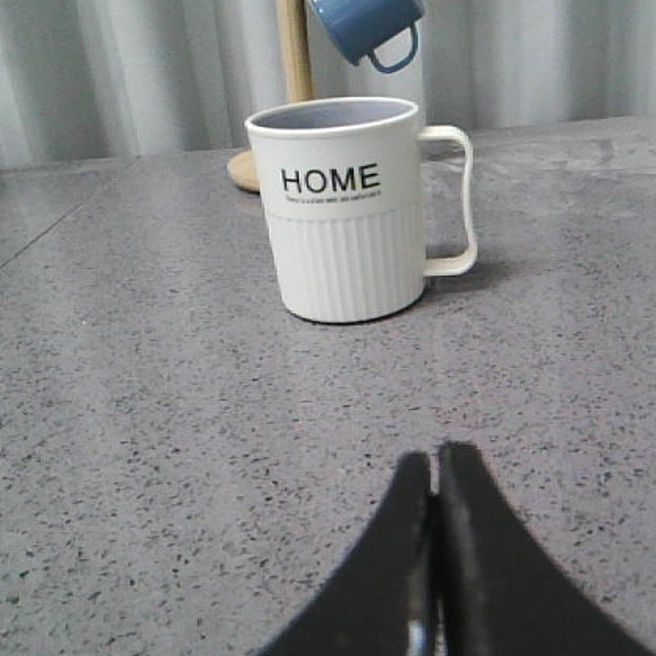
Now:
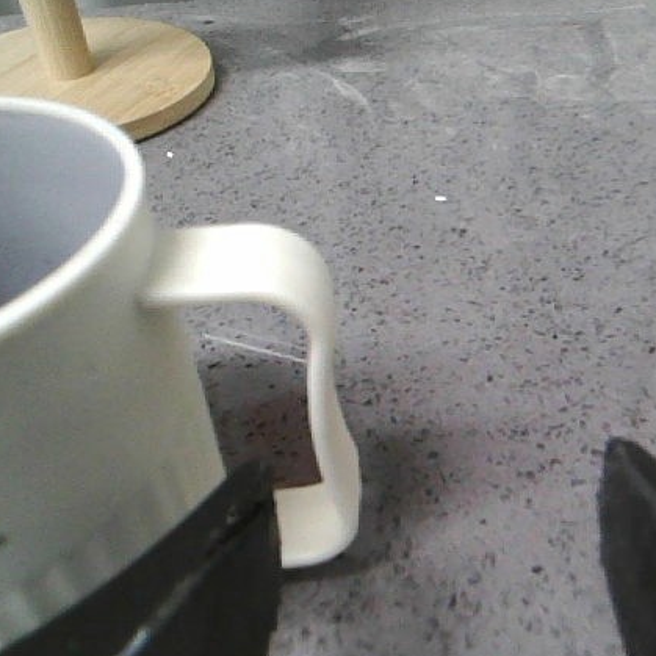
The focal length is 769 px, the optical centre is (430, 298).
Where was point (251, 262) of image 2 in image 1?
[448, 132]
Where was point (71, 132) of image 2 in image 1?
[385, 106]
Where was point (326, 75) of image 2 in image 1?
[445, 164]
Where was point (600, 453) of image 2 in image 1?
[582, 265]
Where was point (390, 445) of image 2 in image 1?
[486, 265]
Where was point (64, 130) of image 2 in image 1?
[382, 106]
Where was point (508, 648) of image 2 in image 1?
[536, 303]
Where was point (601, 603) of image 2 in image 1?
[575, 294]
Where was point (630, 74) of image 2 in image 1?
[622, 158]
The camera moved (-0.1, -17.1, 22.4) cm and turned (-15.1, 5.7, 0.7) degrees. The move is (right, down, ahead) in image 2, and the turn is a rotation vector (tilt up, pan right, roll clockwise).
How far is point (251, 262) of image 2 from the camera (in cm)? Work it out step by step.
Same point in image 1: (448, 132)
Lens distortion: small
Without the rotation = (448, 132) rotated by (15.1, -5.7, -0.7) degrees = (365, -99)
Parallax in y = -99 - 262 = -361 px
Pixels from centre = -99 - 298 = -397 px
Depth = (focal length × move down - pixels from centre × move ahead) / parallax = (769 × (-17.1) - (-397) × 22.4) / (-361) = (-13149.9 - (-8892.8)) / (-361) = -4257.1 / (-361) = 11.8 cm
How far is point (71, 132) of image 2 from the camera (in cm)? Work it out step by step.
Same point in image 1: (385, 106)
Lens distortion: small
Without the rotation = (385, 106) rotated by (15.1, -5.7, -0.7) degrees = (294, -133)
Parallax in y = -133 - 132 = -265 px
Pixels from centre = -133 - 298 = -431 px
Depth = (focal length × move down - pixels from centre × move ahead) / parallax = (769 × (-17.1) - (-431) × 22.4) / (-265) = (-13149.9 - (-9654.4)) / (-265) = -3495.5 / (-265) = 13.2 cm
